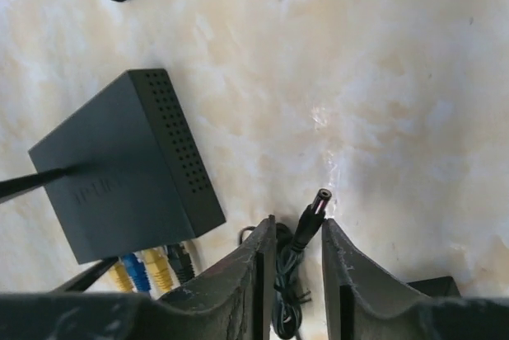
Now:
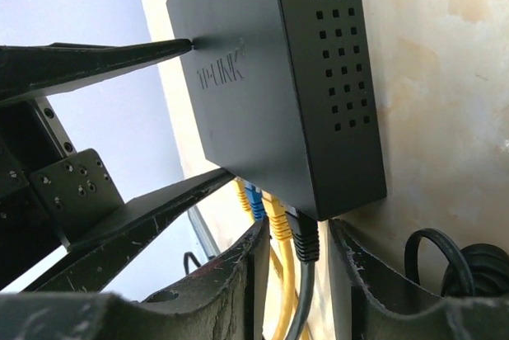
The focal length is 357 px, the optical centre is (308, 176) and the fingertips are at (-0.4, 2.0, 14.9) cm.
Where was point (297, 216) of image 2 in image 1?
[178, 256]
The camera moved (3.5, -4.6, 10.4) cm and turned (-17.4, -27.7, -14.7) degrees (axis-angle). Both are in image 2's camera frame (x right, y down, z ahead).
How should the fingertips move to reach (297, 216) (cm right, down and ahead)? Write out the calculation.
Match in image 1: (178, 256)
Lens distortion: small
Without the rotation = (178, 256) rotated by (17.4, 27.7, 14.7) degrees = (355, 132)
Shift in y = 132 - 216 = -84 px
Pixels from centre = 132 - 176 = -44 px
Depth = (focal length * move down - pixels from centre * move ahead) / shift = (357 * (-4.6) - (-44) * 10.4) / (-84) = (-1642.2 - (-457.6)) / (-84) = -1184.6 / (-84) = 14.1 cm
Right of the camera = (x - centre x) * depth / focal length = (297 - 308) * 14.1 / 357 = -0.4 cm
Down from the camera = (y - centre y) * depth / focal length = (216 - 176) * 14.1 / 357 = 1.6 cm
Offset = (right, down, depth) - fingertips = (-0.4, 1.6, 14.1) - (-0.4, 2.0, 14.9) = (0.0, -0.4, -0.8) cm
Between the fingers? yes
